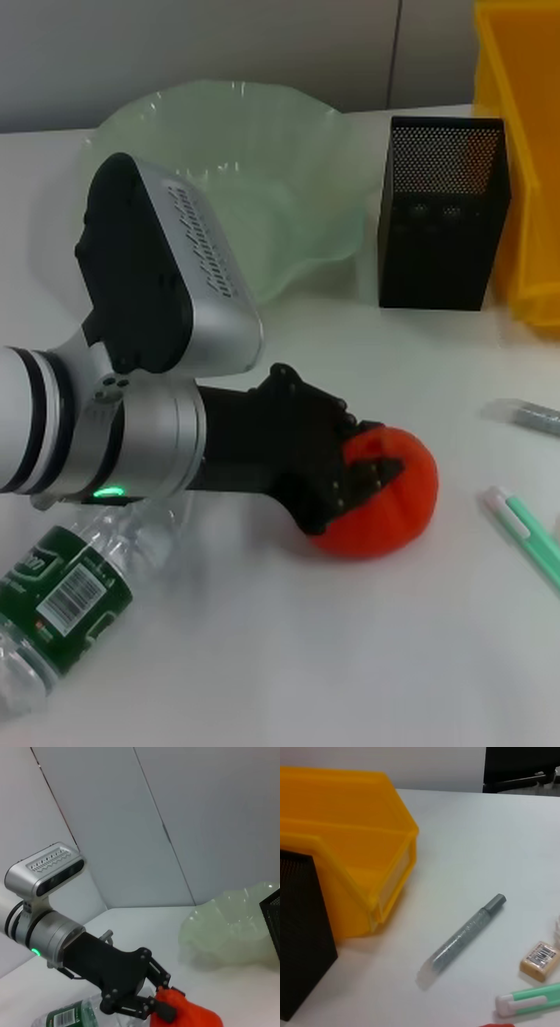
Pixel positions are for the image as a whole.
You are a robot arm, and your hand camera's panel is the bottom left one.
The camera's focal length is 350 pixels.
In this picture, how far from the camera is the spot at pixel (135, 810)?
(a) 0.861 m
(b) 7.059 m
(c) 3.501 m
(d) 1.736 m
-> a
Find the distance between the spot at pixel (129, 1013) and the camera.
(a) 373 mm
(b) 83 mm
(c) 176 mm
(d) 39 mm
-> a
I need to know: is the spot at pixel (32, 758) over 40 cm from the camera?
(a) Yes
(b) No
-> a
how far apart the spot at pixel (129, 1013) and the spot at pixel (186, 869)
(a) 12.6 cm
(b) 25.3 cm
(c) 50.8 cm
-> c
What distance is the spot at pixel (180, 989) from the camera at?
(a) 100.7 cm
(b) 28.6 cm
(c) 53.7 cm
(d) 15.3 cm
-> c
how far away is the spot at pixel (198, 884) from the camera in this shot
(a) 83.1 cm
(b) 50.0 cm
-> a
